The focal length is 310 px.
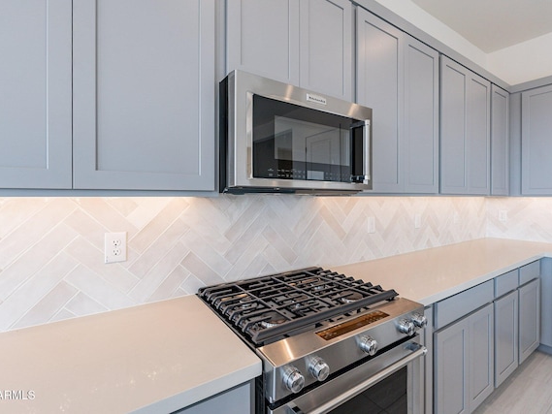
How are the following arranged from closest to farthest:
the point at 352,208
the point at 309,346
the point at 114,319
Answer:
the point at 309,346, the point at 114,319, the point at 352,208

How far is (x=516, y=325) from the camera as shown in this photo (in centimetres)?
223

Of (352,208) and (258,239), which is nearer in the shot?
(258,239)

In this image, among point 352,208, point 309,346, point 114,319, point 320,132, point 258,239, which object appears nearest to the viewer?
point 309,346

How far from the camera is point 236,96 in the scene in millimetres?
1082

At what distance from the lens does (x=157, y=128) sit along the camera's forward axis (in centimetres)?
102

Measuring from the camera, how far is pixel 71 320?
1.13 meters

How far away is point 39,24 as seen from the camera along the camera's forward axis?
82 cm

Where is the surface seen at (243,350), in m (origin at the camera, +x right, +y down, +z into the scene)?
(-0.09, 0.42, 0.91)

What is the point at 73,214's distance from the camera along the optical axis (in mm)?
1138

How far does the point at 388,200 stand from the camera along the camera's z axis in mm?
2235

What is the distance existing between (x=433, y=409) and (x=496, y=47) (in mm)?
3472

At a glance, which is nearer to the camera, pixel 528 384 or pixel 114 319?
pixel 114 319

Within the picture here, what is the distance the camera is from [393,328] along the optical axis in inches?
45.7

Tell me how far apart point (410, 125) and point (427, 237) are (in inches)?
43.4

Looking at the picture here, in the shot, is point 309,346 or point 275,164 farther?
point 275,164

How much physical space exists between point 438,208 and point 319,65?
6.09 ft

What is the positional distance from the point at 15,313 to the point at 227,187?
0.83m

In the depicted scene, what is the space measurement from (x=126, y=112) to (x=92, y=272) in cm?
63

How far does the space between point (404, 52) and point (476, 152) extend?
46.7 inches

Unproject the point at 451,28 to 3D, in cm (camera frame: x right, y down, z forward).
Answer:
(159, -162, 280)

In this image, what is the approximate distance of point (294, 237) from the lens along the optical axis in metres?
1.75

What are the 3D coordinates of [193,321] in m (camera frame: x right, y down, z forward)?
(-0.30, 0.41, 1.11)
